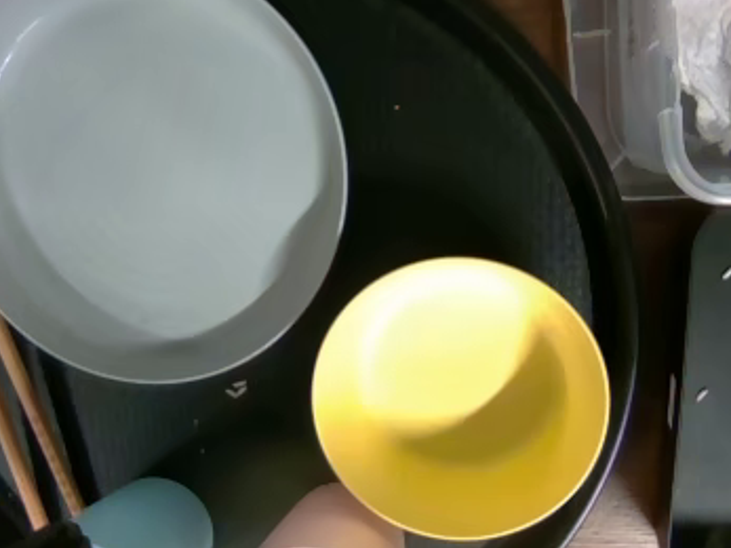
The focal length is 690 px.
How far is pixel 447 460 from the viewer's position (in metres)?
0.32

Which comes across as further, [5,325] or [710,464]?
[5,325]

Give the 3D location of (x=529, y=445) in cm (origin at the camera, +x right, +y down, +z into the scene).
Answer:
(7.5, 7.8, 30.6)

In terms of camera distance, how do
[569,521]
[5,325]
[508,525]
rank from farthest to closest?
[5,325]
[569,521]
[508,525]

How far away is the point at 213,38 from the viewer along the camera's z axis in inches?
12.25

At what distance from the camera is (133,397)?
13.55 inches

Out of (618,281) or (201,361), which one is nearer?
(618,281)

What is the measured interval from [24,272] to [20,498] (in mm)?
125

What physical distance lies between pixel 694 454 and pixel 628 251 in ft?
0.35

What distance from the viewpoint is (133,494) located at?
32.0 centimetres

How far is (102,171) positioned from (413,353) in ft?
0.55

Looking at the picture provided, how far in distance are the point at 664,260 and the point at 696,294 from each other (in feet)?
0.07

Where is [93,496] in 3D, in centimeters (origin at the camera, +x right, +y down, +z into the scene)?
(-14.2, 11.7, 35.7)

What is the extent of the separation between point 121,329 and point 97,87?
0.372 ft

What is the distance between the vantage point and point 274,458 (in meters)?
0.34

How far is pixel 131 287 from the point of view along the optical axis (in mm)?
334

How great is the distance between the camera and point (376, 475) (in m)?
0.30

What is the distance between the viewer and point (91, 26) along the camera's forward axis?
31.5 cm

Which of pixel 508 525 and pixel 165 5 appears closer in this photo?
pixel 508 525

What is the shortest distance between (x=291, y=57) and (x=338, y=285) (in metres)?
0.10

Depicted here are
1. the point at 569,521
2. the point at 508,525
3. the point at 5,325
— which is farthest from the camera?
the point at 5,325

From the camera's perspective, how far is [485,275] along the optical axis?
11.75 inches

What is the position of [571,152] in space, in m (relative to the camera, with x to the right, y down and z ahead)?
(0.087, -0.051, 0.289)
